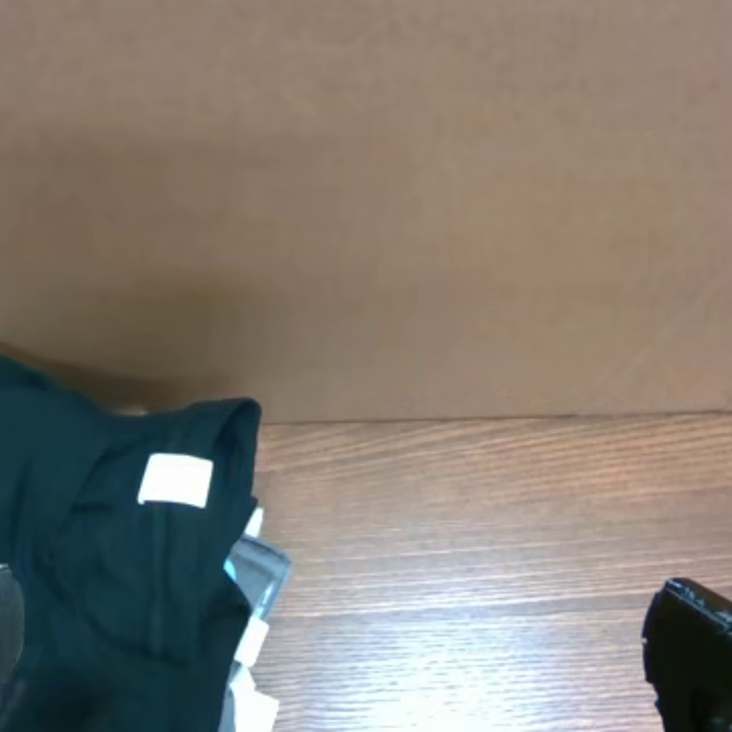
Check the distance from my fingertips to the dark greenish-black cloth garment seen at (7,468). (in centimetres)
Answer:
roughly 31.7 cm
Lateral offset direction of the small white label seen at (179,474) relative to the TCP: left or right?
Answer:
Pretty sure it's left.
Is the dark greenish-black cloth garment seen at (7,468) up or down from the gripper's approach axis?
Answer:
The gripper should go down.
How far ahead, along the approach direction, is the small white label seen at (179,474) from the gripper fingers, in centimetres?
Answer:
21.9 cm forward.
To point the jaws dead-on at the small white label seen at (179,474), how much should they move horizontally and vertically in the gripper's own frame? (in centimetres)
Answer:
Go 8.4 cm left and 13.4 cm down.
